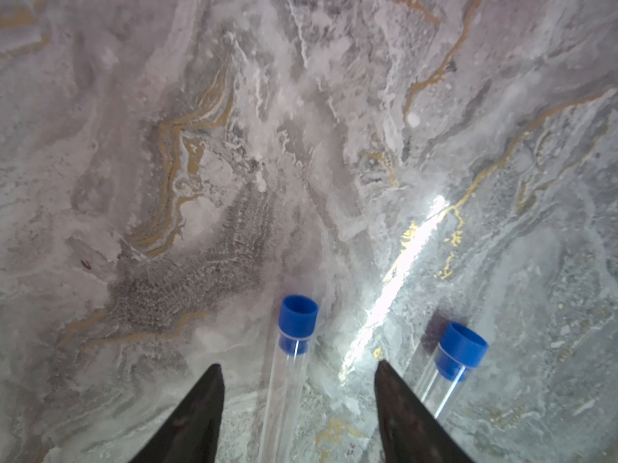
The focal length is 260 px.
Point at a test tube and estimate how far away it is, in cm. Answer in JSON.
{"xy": [299, 311], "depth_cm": 10.7}
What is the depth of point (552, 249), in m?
0.11
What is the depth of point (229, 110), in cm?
10.0
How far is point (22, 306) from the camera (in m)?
0.12
